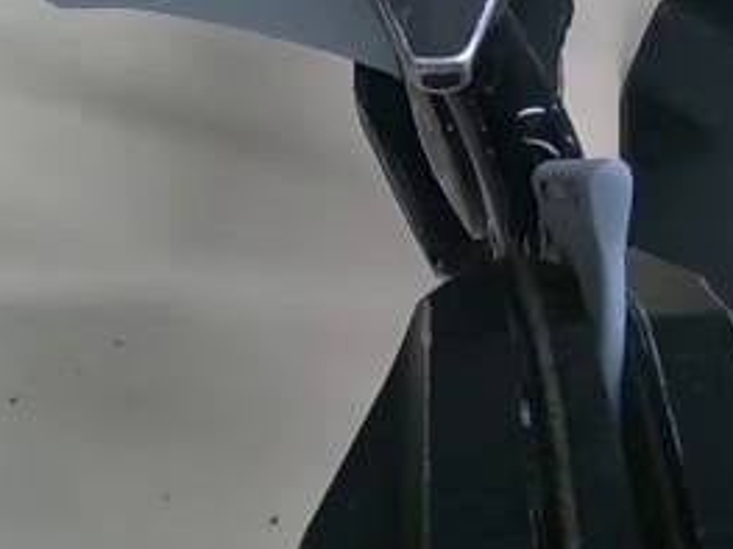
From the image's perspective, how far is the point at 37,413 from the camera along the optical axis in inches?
6.97

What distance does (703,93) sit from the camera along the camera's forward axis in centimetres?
30.6

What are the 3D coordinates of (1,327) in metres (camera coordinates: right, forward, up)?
(-0.059, 0.180, -0.008)

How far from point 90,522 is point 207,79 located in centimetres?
9.3

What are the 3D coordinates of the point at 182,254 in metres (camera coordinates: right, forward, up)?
(-0.033, 0.202, 0.004)

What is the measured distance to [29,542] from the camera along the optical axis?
16.8cm

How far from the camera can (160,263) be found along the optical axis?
20.0 cm

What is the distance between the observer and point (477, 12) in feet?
0.297

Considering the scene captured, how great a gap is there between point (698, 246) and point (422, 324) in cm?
22.2

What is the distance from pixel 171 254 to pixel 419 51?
119mm

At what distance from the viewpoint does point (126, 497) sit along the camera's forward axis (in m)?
0.178

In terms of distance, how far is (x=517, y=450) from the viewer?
66 mm

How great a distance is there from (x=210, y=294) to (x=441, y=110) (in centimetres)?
11.3

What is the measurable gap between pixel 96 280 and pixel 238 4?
0.094 meters

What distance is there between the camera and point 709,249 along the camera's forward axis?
11.18 inches

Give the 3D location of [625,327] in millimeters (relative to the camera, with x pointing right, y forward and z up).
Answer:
(18, 74, -4)

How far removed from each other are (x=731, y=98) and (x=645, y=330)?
0.855 ft

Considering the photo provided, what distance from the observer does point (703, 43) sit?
0.306 meters
